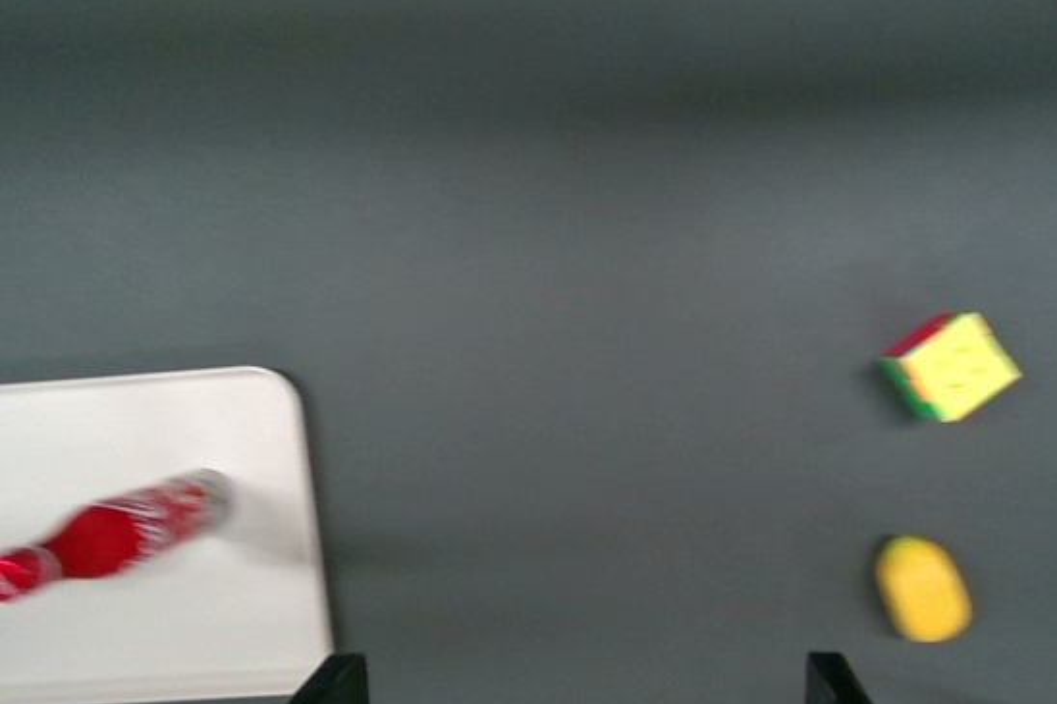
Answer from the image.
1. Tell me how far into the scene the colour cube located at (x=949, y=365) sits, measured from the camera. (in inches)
20.2 in
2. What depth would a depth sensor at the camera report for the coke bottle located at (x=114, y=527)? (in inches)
18.7 in
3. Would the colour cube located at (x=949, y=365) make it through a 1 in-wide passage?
No
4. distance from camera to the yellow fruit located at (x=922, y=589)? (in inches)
21.2 in
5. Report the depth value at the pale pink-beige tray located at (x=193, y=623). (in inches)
23.8 in
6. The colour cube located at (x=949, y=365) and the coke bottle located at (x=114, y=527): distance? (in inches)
22.3 in
